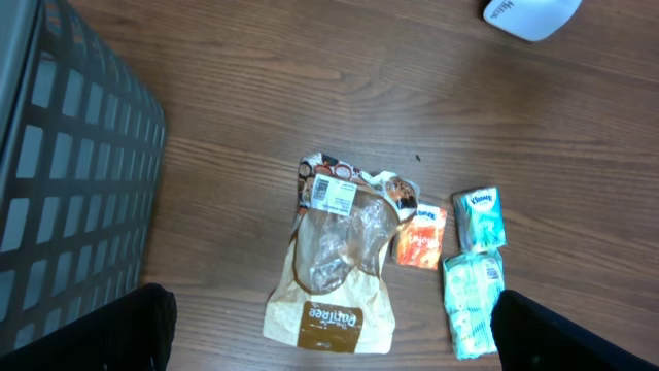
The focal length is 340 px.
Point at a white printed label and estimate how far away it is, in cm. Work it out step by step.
Position in the image: (333, 194)
Edge pixels: (312, 190), (352, 200)
Apparent size = √((352 - 312)² + (200 - 190)²) = 41 px
Physical size ≈ 4.7 cm
Depth = focal length × physical size / apparent size = 340 × 4.7 / 41 = 39.0 cm
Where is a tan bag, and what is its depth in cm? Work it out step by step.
Position in the image: (327, 309)
Edge pixels: (323, 350), (362, 173)
Apparent size = √((362 - 323)² + (350 - 173)²) = 181 px
Physical size ≈ 21.0 cm
Depth = focal length × physical size / apparent size = 340 × 21.0 / 181 = 39.4 cm
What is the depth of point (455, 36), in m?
0.429
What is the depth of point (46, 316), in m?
0.209
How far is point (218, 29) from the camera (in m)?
0.401
